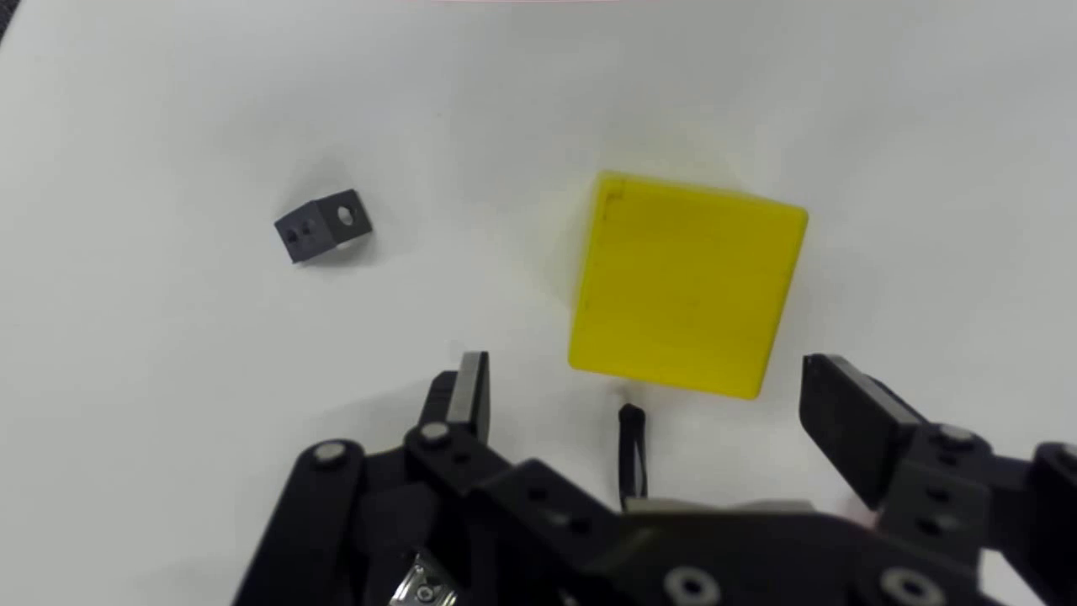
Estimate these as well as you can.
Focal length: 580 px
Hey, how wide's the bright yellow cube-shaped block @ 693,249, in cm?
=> 4.9 centimetres
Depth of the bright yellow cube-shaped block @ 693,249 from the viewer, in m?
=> 0.138 metres
